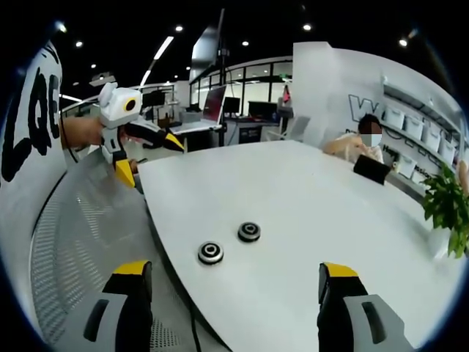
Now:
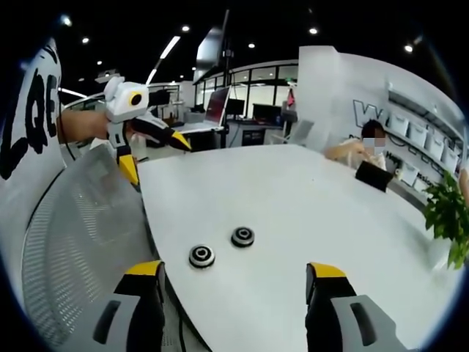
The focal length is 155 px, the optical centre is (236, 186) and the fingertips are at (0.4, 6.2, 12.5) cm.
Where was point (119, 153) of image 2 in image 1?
[115, 158]
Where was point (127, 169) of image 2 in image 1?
[124, 173]
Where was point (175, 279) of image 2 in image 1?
[186, 277]
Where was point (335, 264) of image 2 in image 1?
[346, 263]
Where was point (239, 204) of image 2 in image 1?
[242, 200]
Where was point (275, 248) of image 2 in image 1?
[280, 243]
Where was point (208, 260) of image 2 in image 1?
[217, 257]
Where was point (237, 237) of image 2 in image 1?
[244, 232]
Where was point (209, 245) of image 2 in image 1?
[217, 241]
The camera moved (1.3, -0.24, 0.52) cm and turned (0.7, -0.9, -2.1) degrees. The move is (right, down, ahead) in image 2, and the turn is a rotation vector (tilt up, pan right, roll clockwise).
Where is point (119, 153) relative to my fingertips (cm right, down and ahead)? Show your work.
Same point in image 1: (115, 158)
Lens distortion: too large to triangulate
Depth ≈ 20.7 cm
Right of the camera ≈ -19.9 cm
Down from the camera ≈ -5.6 cm
Offset = (right, down, depth) − fingertips = (-19.9, -5.6, 20.7) − (0.4, 6.2, 12.5) = (-20.3, -11.8, 8.2) cm
Would closing now pinch that exact spot? no
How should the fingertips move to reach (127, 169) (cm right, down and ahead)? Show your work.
Same point in image 1: (124, 173)
Lens distortion: too large to triangulate
Depth ≈ 21.4 cm
Right of the camera ≈ -18.2 cm
Down from the camera ≈ -2.8 cm
Offset = (right, down, depth) − fingertips = (-18.2, -2.8, 21.4) − (0.4, 6.2, 12.5) = (-18.6, -9.0, 8.9) cm
Would closing now pinch that exact spot? no
